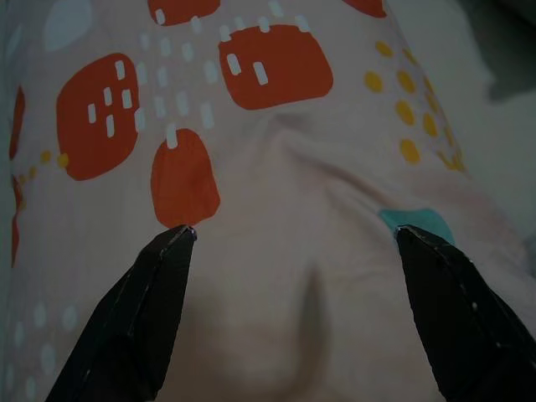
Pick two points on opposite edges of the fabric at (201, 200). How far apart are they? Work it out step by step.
Actual span ≈ 31.7 cm
Endpoints: (18, 200), (488, 200)
Apparent span = 488 - 18 = 470 px
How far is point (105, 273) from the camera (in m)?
0.188
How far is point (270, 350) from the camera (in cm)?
17.6
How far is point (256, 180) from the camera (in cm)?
18.8
